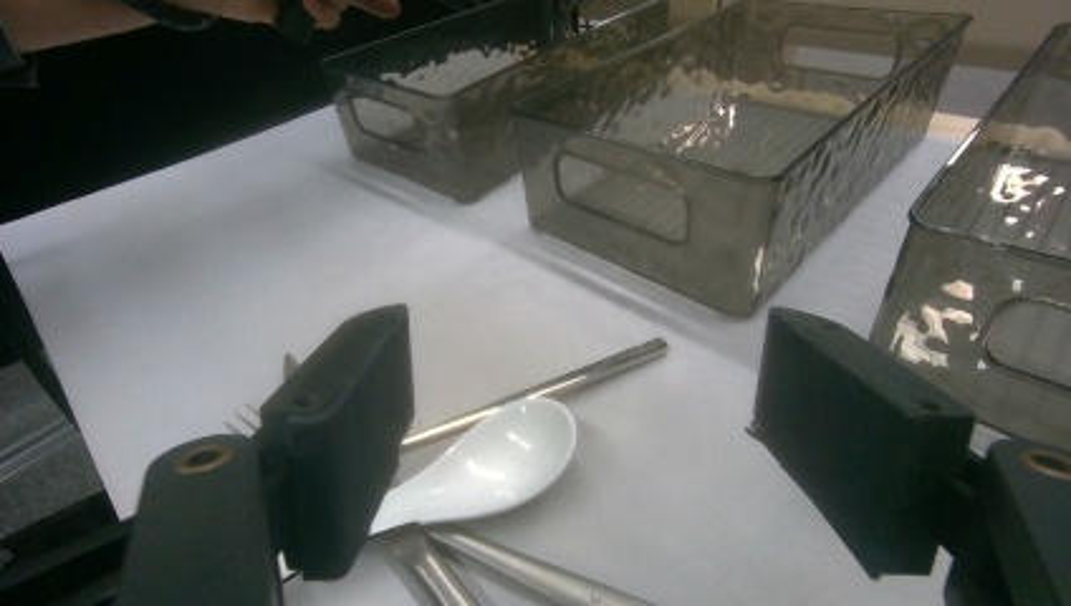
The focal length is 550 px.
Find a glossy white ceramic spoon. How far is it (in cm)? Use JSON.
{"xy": [501, 465], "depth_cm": 21.8}
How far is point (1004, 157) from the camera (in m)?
0.352
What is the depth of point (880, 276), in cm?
28.0
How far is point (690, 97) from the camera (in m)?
0.426
